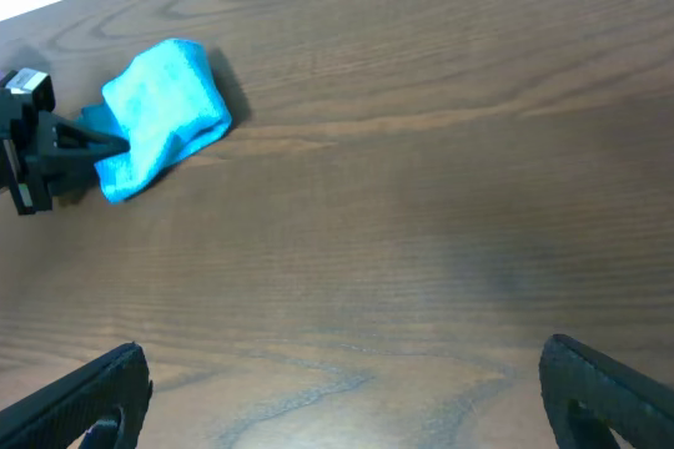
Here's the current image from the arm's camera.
Relative to my fingers, the blue cloth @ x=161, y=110 is on my left.
In my own camera frame, to point at the blue cloth I have to go up.
The camera depth at the blue cloth is 36.6 cm.
